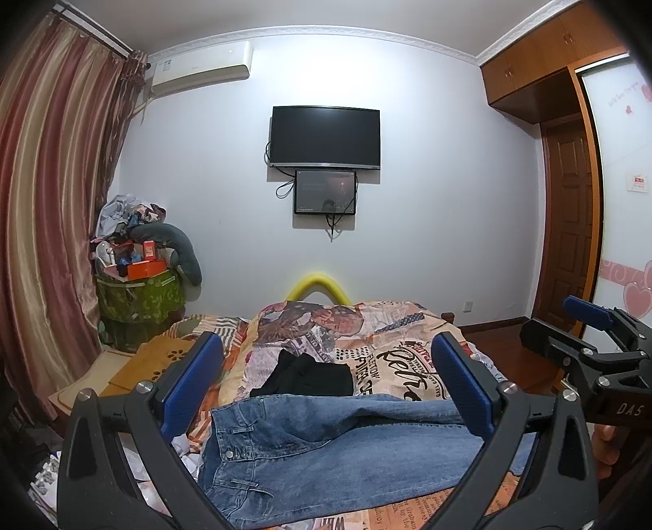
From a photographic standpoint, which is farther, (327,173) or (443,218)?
(443,218)

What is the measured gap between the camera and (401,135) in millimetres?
1582

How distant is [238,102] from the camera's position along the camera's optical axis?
1.47 m

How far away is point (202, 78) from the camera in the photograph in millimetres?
1343

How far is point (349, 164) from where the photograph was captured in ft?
5.07

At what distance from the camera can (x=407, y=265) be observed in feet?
5.79

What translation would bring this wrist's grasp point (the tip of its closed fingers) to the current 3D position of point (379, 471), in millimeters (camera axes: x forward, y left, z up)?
(146, -80, -280)

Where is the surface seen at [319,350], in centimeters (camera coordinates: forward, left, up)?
(83.5, 2.7, -30.2)

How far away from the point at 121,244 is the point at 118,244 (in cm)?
3.5

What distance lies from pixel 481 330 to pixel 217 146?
2.64 m

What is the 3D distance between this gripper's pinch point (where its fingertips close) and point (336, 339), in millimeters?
778

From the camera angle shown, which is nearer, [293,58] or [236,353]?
[236,353]

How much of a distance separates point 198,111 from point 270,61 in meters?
0.67

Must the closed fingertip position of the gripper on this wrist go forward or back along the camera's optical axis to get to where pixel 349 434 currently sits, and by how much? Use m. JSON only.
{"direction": "forward", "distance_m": 0.267}

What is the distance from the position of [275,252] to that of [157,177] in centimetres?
111.9

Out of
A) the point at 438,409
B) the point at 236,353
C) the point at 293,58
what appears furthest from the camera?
the point at 293,58

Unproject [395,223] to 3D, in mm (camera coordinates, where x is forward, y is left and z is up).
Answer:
(1702, -478, 279)

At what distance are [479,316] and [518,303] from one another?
21.13 inches

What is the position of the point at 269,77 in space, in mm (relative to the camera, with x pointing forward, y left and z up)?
(1442, 421, 1373)

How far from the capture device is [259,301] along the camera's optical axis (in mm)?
1742

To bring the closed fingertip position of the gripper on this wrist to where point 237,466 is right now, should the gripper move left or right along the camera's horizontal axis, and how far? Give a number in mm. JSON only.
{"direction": "left", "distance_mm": 170}

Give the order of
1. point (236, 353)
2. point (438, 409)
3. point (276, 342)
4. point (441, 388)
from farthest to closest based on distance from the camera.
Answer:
1. point (236, 353)
2. point (276, 342)
3. point (441, 388)
4. point (438, 409)

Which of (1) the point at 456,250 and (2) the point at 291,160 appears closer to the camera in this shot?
(2) the point at 291,160

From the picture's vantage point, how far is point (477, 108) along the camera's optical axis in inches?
61.19

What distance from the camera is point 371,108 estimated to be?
5.032 ft

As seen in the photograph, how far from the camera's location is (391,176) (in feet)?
5.37

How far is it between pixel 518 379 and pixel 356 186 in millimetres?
1736
